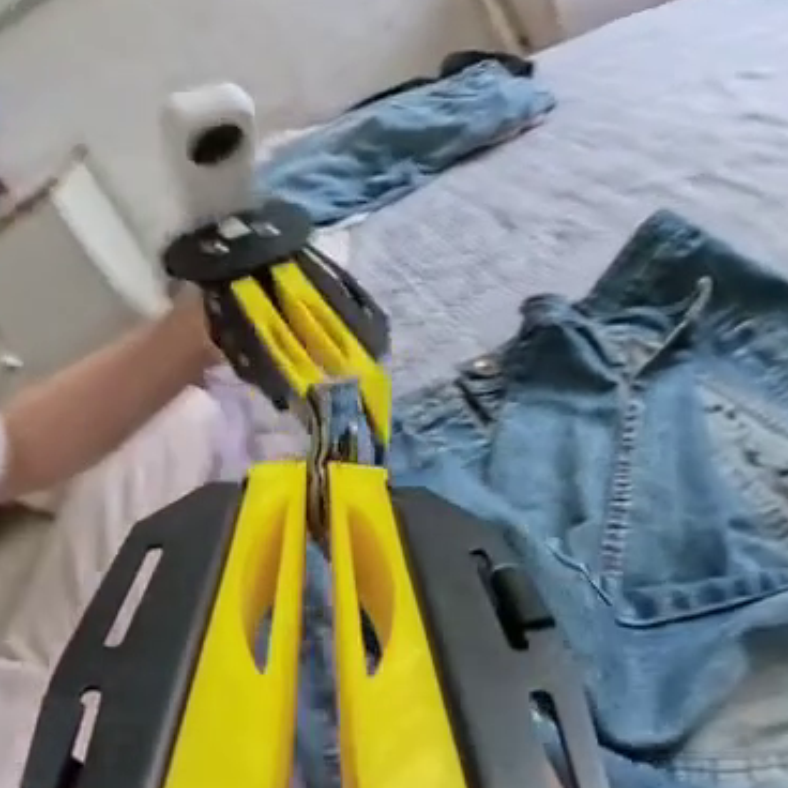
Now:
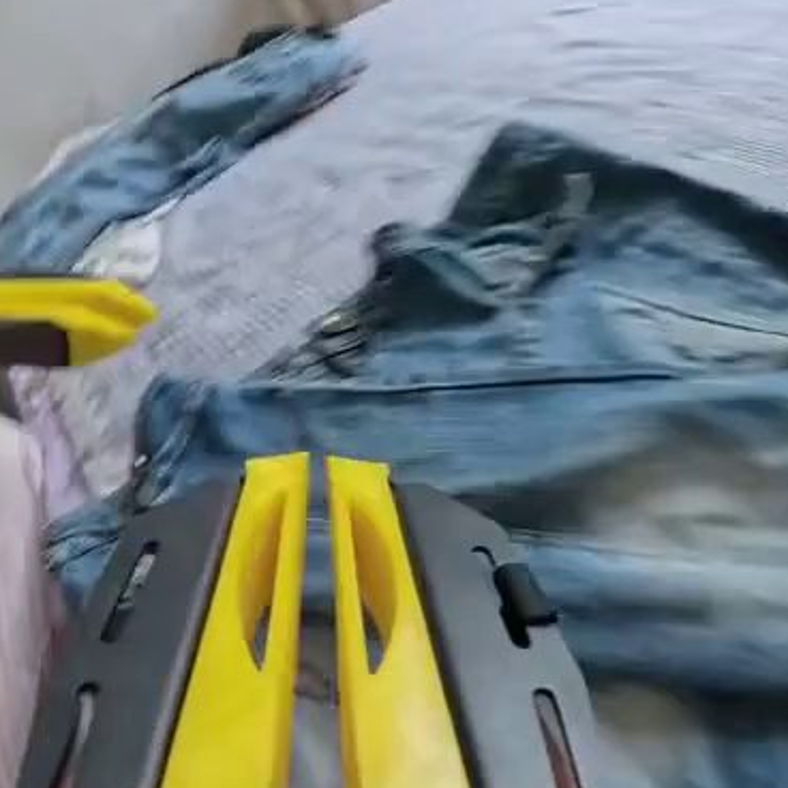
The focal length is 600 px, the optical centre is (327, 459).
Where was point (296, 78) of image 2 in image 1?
[489, 112]
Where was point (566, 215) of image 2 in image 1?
[690, 310]
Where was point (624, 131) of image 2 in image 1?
[769, 226]
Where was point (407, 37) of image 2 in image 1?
[598, 79]
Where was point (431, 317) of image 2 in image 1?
[559, 381]
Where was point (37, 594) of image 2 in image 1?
hidden
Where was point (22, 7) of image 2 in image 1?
out of view
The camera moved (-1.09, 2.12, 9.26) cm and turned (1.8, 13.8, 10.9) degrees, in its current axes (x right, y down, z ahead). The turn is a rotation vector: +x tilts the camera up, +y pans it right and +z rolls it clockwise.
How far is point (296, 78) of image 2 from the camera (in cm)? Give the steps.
In image 1: (489, 112)
Lens distortion: too large to triangulate
Estimated depth: about 74.3 cm
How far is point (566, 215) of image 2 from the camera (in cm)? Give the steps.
In image 1: (690, 310)
Lens distortion: too large to triangulate
Estimated depth: about 36.8 cm
